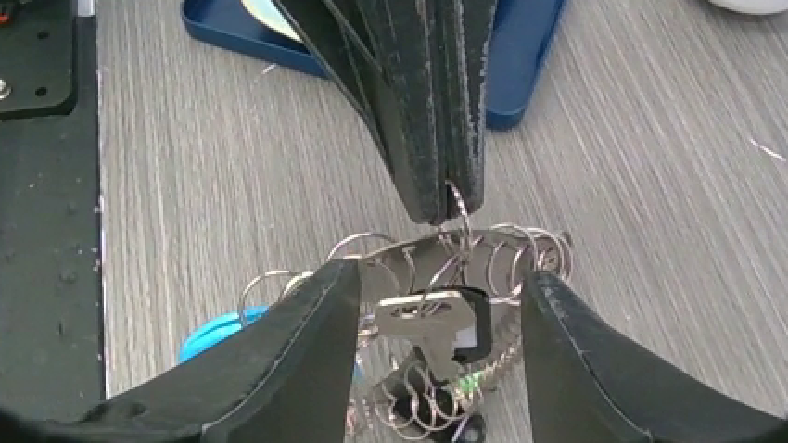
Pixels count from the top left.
Query: How far forward, along the gripper's axis, is the black fob at (457, 430) from the tips of the jaws? Report lengths in mm. Number only.
Result: 46
Query: Where does the black fob at (457, 430) sit laterally compared with the fingertips? Report lengths in mm. Number only. Count right as positive.
Result: 6
